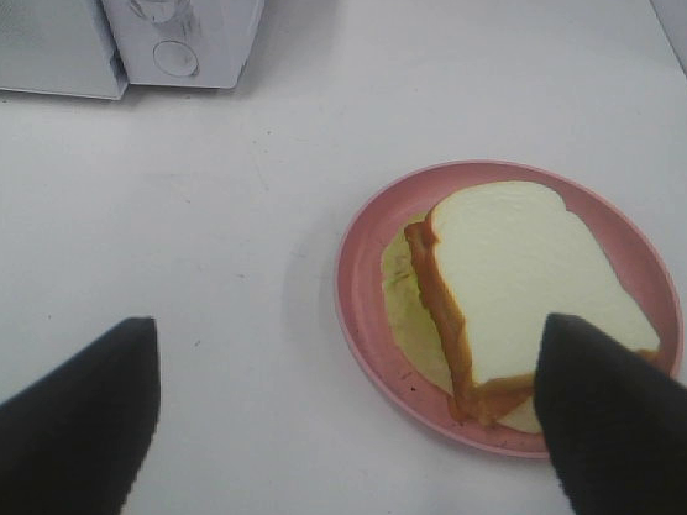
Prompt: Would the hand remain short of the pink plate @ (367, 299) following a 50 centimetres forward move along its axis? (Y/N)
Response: N

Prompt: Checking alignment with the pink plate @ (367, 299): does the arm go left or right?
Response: Right

